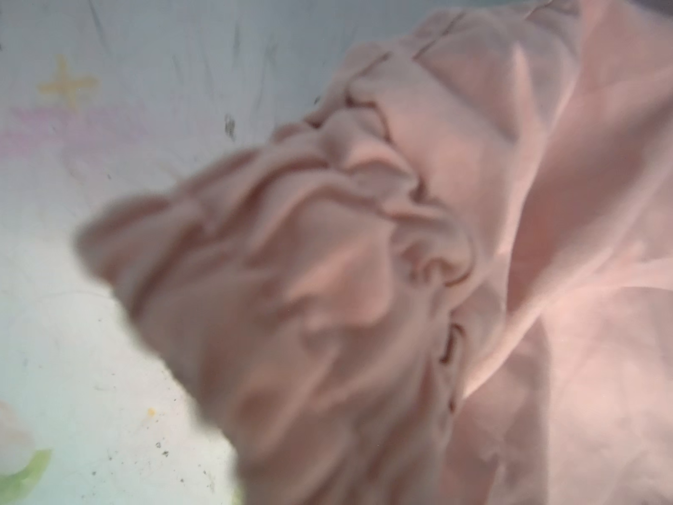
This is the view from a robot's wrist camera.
1. Calculate the distance from the surface at (186,124) to the surface at (30,346). In m, please. Tell me briefly.
Roughly 0.130 m in a straight line.
2. Calculate the distance from the surface at (152,466) to the surface at (334,486). In m, please. Tell me briefly.
Roughly 0.155 m in a straight line.
3. Calculate the distance from the surface at (78,78) to the surface at (27,318). In m, please. Tell me briefly.
Roughly 0.107 m in a straight line.
4. how about the surface at (30,346), is it farther than 0.09 m from the camera
Yes
5. what depth is the surface at (334,486) at
In m, please. Answer in a sentence.
I'd estimate 0.065 m.
6. Estimate the camera's range to the surface at (78,78). In m, please. Answer in a sentence.
The surface at (78,78) sits about 0.123 m away.
7. Figure out the depth difference between the surface at (152,466) and the closer surface at (186,124)
In m, please. Tell me briefly.
0.032 m farther.
8. Is the gap between the camera and the surface at (81,198) smaller than 0.2 m?
Yes
